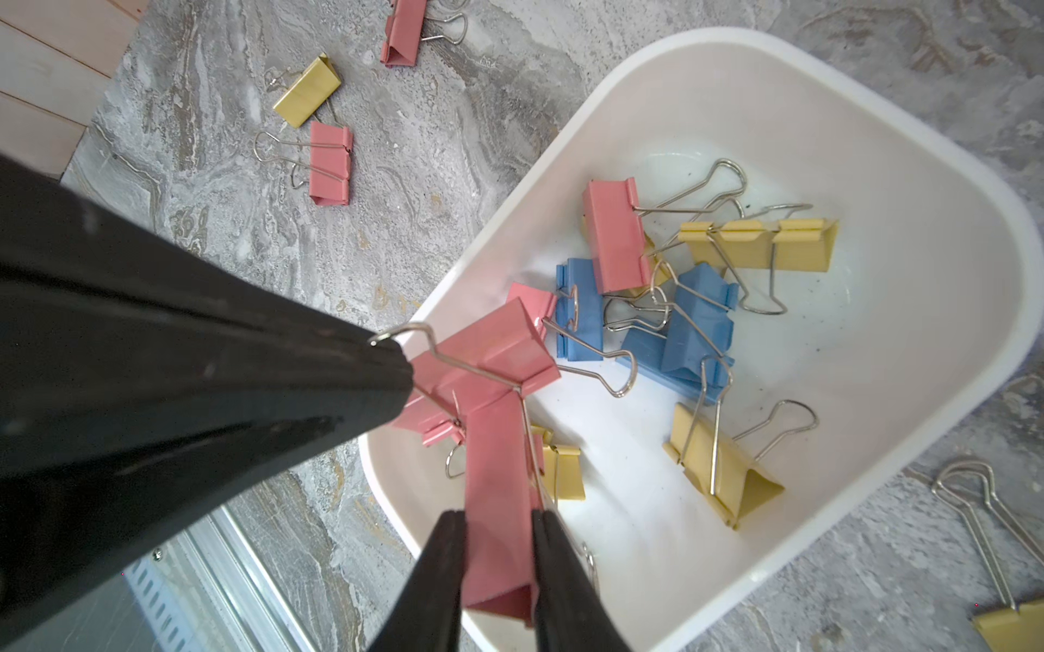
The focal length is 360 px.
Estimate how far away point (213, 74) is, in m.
0.315
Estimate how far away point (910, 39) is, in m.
0.174
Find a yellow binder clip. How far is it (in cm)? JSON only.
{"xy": [726, 474], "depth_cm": 15.3}
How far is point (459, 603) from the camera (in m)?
0.071
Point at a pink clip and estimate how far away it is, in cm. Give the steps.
Pixel: (614, 229)
Endpoints: (605, 181), (625, 289)
Size in pixels = √((625 - 605)² + (289 - 181)²) = 110 px
Actual size ≈ 5.0 cm
Distance from the camera = focal length × actual size / size in pixels = 360 × 5.0 / 110 = 16.4 cm
